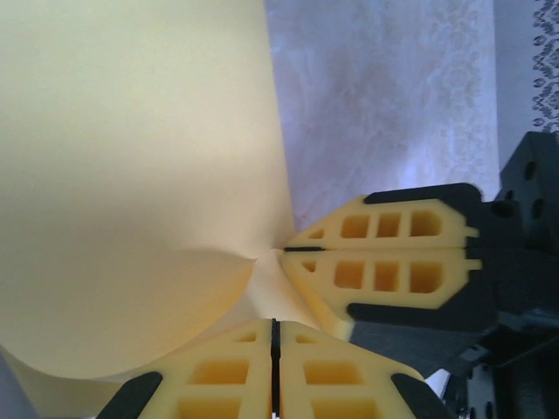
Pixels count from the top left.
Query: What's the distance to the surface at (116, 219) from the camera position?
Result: 8.8 centimetres
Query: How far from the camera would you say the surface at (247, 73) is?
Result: 12.1 centimetres
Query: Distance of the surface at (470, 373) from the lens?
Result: 12.7 centimetres
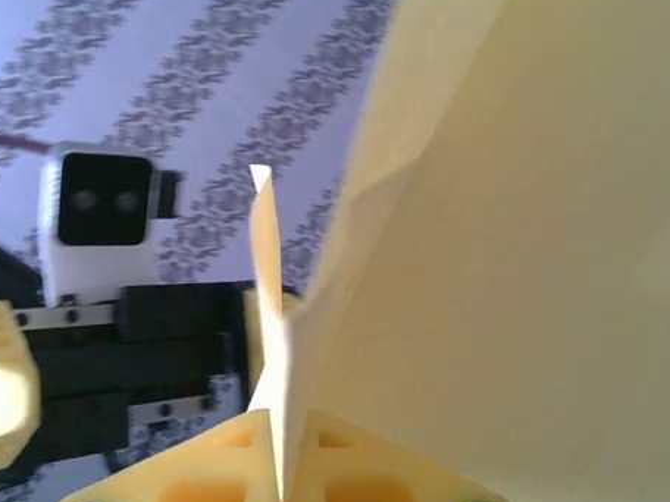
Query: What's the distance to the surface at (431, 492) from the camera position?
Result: 6.9 centimetres
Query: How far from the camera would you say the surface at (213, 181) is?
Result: 73.9 centimetres
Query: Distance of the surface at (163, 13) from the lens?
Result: 67.5 centimetres
